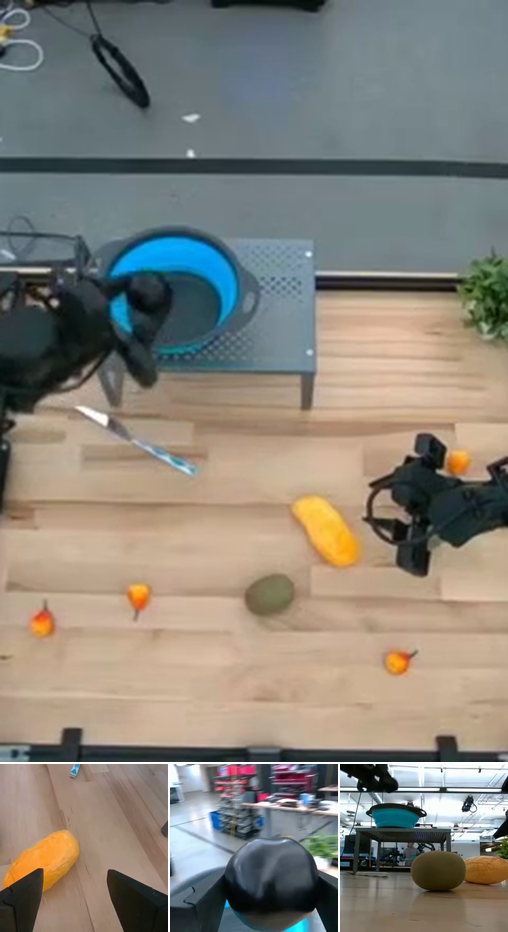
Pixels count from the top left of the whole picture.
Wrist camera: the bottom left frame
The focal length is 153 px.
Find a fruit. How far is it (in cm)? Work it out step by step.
Pixel: (42, 858)
Edges: (26, 849), (55, 882)
Size in pixels = sqrt((55 - 26)**2 + (882 - 849)**2) = 44 px
Real size ~ 5.3 cm
Depth = focal length * real size / size in pixels = 153 * 5.3 / 44 = 18.4 cm
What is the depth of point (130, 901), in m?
0.076
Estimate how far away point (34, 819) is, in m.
0.265
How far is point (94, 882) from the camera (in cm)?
20.9
